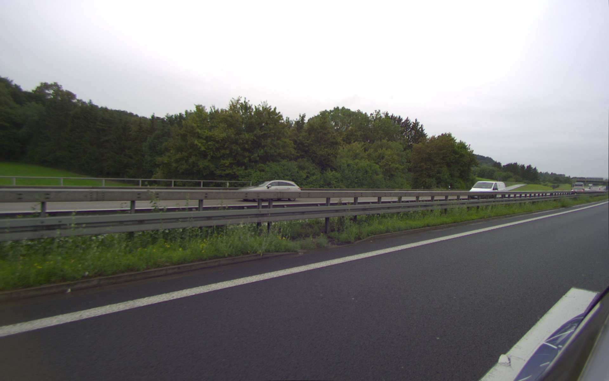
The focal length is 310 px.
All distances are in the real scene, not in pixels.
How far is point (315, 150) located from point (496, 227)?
937 inches

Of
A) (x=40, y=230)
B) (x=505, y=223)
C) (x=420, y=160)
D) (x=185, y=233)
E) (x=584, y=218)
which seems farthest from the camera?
(x=420, y=160)

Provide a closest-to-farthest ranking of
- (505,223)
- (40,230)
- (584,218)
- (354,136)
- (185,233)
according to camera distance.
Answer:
(40,230), (185,233), (505,223), (584,218), (354,136)

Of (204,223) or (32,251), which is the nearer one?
(32,251)

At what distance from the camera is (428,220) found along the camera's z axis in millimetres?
11843

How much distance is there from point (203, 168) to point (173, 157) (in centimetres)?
279

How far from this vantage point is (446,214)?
13.4m

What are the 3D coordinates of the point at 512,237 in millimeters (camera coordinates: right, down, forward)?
(6421, 1473, 9540)

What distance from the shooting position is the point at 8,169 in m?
78.7

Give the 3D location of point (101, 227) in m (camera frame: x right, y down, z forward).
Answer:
(-3.40, 0.67, 5.38)

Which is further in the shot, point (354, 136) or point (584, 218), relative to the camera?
point (354, 136)

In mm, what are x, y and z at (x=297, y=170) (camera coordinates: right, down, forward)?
(-345, -1584, 30695)

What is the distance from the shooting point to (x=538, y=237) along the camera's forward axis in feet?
31.4

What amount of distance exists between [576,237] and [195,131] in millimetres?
26678

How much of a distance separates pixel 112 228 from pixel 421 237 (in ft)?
25.9

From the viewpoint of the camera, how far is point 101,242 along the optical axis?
561 cm

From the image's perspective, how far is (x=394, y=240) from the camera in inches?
348

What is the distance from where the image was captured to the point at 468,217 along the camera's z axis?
14.1m

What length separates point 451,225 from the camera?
1263 cm

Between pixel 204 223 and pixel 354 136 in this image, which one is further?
pixel 354 136

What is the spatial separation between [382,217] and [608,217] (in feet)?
48.0

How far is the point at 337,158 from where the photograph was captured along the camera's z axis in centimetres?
3768

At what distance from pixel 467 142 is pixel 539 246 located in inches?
2007
